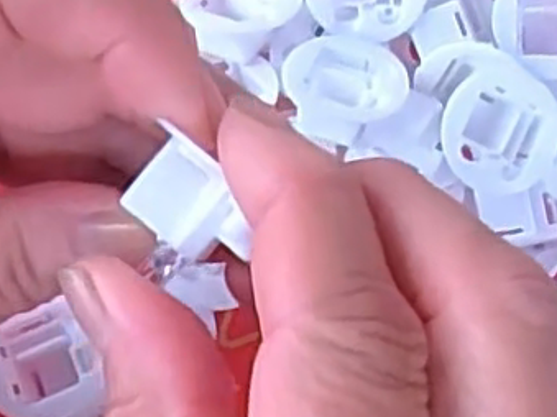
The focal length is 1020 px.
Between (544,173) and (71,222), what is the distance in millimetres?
145

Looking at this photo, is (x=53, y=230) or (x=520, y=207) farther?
(x=520, y=207)

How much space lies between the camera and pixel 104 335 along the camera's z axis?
0.15 m

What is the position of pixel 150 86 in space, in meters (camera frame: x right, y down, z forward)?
(-0.019, -0.018, 0.154)

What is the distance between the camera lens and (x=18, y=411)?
260 millimetres

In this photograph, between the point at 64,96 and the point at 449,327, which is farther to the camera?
the point at 64,96

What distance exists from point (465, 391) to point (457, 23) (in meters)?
0.17

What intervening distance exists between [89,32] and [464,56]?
5.63 inches

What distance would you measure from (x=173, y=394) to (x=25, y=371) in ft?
0.43

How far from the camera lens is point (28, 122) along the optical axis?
0.17 m

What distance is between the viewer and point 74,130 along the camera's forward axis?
180 millimetres

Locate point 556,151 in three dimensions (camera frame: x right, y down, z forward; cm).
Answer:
(7.5, -1.5, 26.8)

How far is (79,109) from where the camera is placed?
0.17m

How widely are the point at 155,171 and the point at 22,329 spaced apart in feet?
0.40

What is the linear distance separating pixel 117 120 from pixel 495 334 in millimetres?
83

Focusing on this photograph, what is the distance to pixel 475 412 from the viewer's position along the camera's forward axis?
12.3 centimetres

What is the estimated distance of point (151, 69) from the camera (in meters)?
0.15

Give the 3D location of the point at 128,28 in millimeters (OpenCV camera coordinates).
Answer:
(-21, -26, 148)

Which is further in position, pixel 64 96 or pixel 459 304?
pixel 64 96

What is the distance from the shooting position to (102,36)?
14.8 cm

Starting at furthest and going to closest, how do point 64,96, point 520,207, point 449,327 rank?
point 520,207 → point 64,96 → point 449,327

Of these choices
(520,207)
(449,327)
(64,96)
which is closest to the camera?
(449,327)

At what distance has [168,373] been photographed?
146 millimetres
